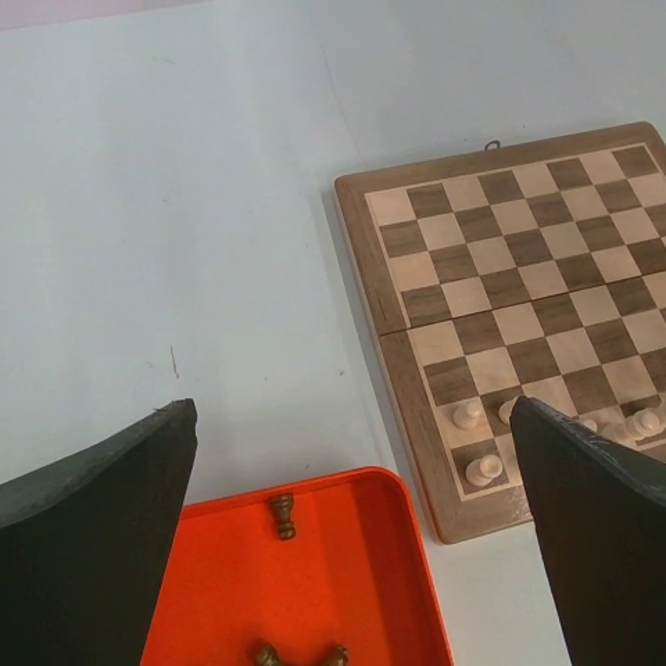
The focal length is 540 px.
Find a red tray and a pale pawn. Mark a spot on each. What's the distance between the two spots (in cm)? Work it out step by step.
Red tray: at (348, 583), depth ≈ 34.0 cm
Pale pawn: at (469, 412), depth ≈ 35.2 cm
Gap across the image ≈ 13.2 cm
Depth gap = 35.2 − 34.0 = 1.2 cm
Straight-line distance = √(gap across the image² + depth gap²) = √(13.2² + 1.2²) = 13.3 cm
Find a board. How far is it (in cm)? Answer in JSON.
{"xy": [558, 271], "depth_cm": 40.8}
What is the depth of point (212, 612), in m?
0.330
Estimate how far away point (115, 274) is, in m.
0.419
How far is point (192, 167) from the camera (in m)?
0.461
